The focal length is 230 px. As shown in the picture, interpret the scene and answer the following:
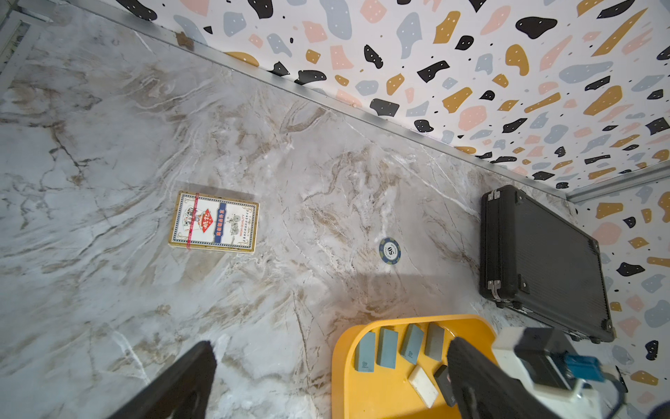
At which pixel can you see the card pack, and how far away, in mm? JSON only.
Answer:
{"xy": [213, 222], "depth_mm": 269}

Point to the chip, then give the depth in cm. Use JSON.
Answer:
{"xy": [389, 250], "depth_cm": 37.2}

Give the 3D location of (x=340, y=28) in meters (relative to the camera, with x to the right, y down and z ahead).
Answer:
(0.013, -0.249, 0.330)

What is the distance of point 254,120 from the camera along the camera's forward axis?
341 millimetres

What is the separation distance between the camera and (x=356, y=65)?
37.8 centimetres

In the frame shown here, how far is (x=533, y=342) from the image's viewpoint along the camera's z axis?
0.183 meters

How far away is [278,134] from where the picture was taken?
350 mm

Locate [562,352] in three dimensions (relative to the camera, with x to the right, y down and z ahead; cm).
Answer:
(18.0, 9.8, 18.2)

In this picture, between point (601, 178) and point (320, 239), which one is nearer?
point (320, 239)

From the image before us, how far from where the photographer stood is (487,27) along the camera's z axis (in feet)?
1.042

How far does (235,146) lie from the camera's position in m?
0.320

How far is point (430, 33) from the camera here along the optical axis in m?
0.329

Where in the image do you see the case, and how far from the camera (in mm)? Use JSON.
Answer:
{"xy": [544, 261], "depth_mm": 424}

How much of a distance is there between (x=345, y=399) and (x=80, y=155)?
0.368 meters

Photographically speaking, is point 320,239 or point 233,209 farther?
point 320,239

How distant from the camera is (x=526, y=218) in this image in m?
0.435

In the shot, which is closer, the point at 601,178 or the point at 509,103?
the point at 509,103

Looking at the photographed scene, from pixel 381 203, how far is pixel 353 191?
5.4cm

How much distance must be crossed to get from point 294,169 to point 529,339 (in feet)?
1.014

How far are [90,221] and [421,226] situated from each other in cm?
44.2
